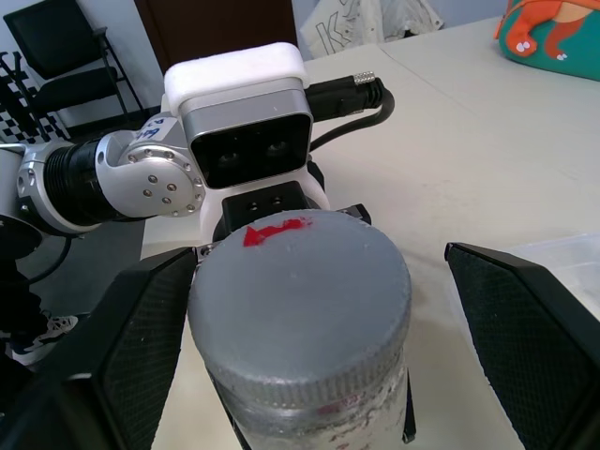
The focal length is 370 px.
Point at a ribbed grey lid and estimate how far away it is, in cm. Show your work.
Pixel: (298, 314)
Edge pixels: (189, 308), (409, 308)
Size in the image = 409 - 189 = 220 px
True size ≈ 4.6 cm
Distance = focal length · true size / size in the image = 370 · 4.6 / 220 = 7.7 cm
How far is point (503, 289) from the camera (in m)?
0.075
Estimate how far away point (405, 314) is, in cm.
7.2
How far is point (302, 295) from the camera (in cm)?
7.6
